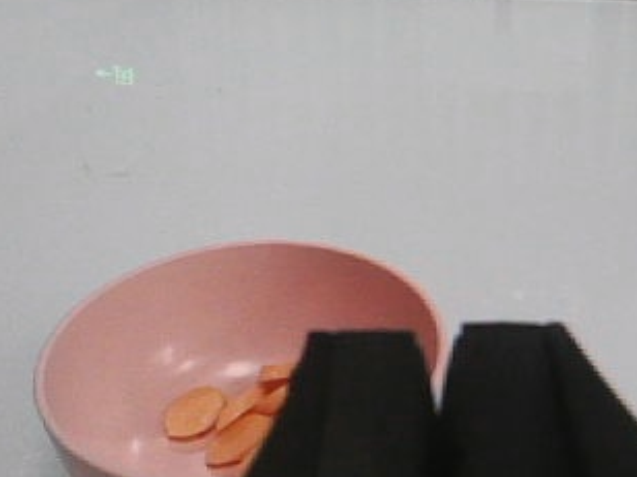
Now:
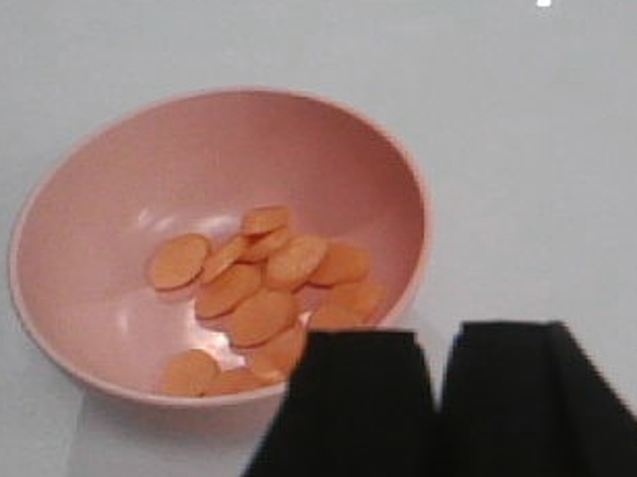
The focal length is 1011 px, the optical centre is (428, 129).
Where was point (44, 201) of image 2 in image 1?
[73, 326]
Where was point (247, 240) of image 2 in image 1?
[263, 389]
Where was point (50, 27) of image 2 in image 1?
[88, 228]
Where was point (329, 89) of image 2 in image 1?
hidden
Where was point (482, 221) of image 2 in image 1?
hidden
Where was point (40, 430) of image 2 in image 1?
out of view
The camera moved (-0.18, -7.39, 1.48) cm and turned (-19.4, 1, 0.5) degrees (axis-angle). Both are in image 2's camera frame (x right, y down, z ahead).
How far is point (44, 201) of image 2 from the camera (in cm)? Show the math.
Match in image 1: (73, 326)
Lens distortion: small
With the camera's turn undone = (73, 326) rotated by (19.4, -1, -0.5) degrees = (56, -16)
Parallax in y = -16 - 201 = -217 px
Pixels from centre = -16 - 129 = -145 px
Depth = (focal length * move down - pixels from centre * move ahead) / parallax = (1011 * (-7.39) - (-145) * 1.48) / (-217) = (-7471.29 - (-214.6)) / (-217) = -7256.69 / (-217) = 33.4 cm
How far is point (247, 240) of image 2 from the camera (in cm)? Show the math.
Match in image 1: (263, 389)
Lens distortion: small
With the camera's turn undone = (263, 389) rotated by (19.4, -1, -0.5) degrees = (250, 43)
Parallax in y = 43 - 240 = -197 px
Pixels from centre = 43 - 129 = -86 px
Depth = (focal length * move down - pixels from centre * move ahead) / parallax = (1011 * (-7.39) - (-86) * 1.48) / (-197) = (-7471.29 - (-127.28)) / (-197) = -7344.01 / (-197) = 37.3 cm
